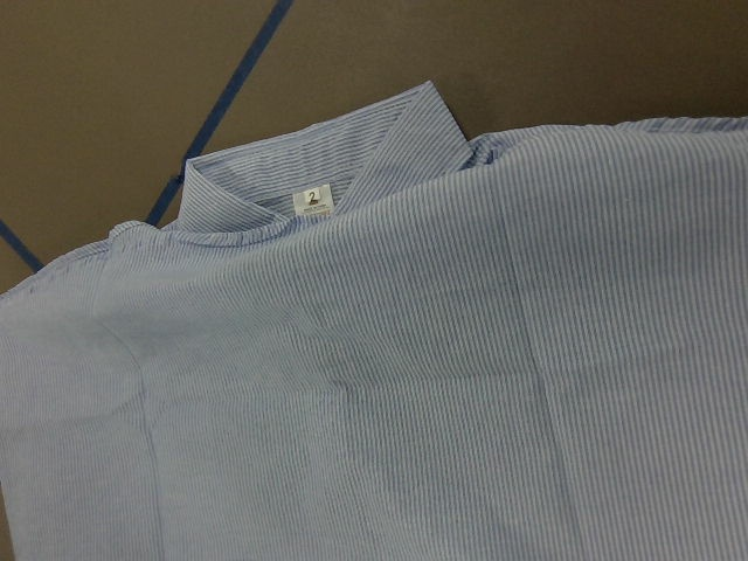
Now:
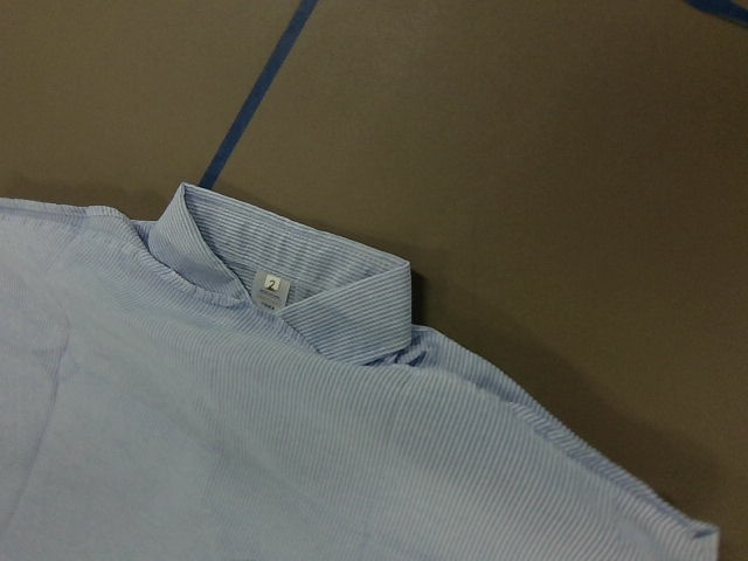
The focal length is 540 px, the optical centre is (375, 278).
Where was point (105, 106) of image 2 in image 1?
[109, 55]
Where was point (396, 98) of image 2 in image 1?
[401, 46]
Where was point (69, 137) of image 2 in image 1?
[72, 85]
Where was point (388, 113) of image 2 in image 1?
[392, 61]
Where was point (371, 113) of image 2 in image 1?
[374, 61]
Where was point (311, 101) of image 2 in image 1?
[314, 48]
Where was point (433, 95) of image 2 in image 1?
[438, 42]
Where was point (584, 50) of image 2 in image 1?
out of view
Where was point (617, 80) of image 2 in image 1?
[630, 26]
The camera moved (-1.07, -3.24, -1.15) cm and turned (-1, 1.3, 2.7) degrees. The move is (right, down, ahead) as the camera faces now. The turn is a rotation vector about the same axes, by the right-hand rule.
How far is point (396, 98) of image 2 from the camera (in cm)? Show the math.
In image 1: (401, 46)
Lens distortion: small
Corrected for the turn = (401, 46) rotated by (1, -1.3, -2.7) degrees = (378, 34)
Parallax in y = 34 − 98 = -64 px
Pixels from centre = 34 − 278 = -244 px
Depth = (focal length × move down − pixels from centre × move ahead) ÷ parallax = (540 × (-3.24) − (-244) × (-1.15)) ÷ (-64) = (-1749.6 − 280.6) ÷ (-64) = -2030.2 ÷ (-64) = 31.7 cm
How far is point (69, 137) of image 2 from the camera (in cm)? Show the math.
In image 1: (72, 85)
Lens distortion: small
Corrected for the turn = (72, 85) rotated by (1, -1.3, -2.7) degrees = (45, 87)
Parallax in y = 87 − 137 = -50 px
Pixels from centre = 87 − 278 = -191 px
Depth = (focal length × move down − pixels from centre × move ahead) ÷ parallax = (540 × (-3.24) − (-191) × (-1.15)) ÷ (-50) = (-1749.6 − 219.65) ÷ (-50) = -1969.25 ÷ (-50) = 39.4 cm
